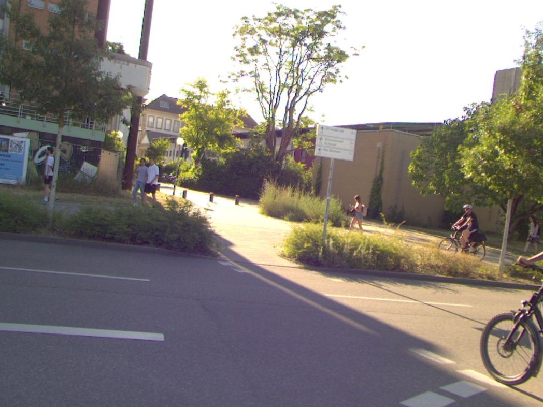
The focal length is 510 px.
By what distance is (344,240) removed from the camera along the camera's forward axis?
497 inches

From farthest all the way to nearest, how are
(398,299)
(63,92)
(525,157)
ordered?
1. (525,157)
2. (63,92)
3. (398,299)

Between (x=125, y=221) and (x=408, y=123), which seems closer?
(x=125, y=221)

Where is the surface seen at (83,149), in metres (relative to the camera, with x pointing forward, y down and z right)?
(21.13, -2.15, -7.82)

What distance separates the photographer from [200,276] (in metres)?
9.01

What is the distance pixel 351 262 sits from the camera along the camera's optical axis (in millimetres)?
12606

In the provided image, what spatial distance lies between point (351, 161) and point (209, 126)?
36.5 m

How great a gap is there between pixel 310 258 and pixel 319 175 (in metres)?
26.5

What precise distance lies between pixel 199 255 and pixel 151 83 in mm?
19218

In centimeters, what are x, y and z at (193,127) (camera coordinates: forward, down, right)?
(4927, -704, -757)

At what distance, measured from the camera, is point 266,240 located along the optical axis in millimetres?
15539

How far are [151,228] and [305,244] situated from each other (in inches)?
146

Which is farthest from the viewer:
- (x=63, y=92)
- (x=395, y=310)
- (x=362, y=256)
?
(x=362, y=256)

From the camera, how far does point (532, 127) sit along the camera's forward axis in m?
13.7

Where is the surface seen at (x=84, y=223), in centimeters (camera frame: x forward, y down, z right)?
(1090, 42, -401)

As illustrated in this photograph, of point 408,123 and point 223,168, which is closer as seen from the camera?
point 223,168

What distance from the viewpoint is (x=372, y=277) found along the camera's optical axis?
1207 centimetres

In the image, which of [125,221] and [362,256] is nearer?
[125,221]

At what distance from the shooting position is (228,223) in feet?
60.1

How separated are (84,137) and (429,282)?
1512 centimetres

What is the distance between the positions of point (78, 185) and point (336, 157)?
1202 cm

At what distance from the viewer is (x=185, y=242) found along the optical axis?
11370 mm

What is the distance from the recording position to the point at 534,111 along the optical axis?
1359cm
